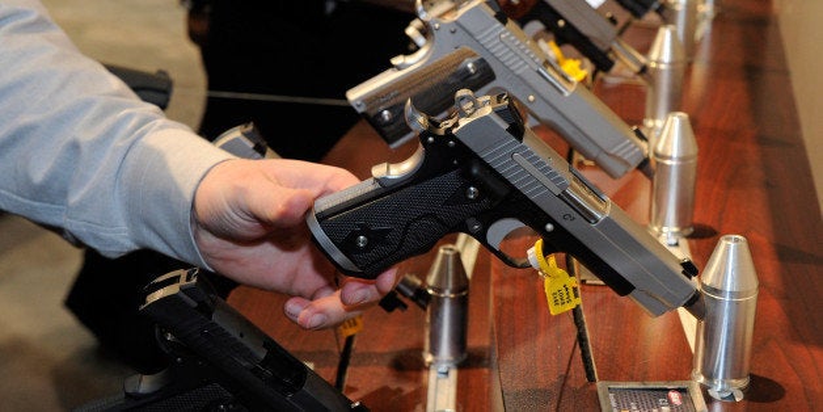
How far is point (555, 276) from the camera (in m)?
1.03
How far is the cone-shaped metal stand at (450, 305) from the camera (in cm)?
113.2
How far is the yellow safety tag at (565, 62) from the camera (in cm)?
143.5
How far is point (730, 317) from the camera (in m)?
1.01
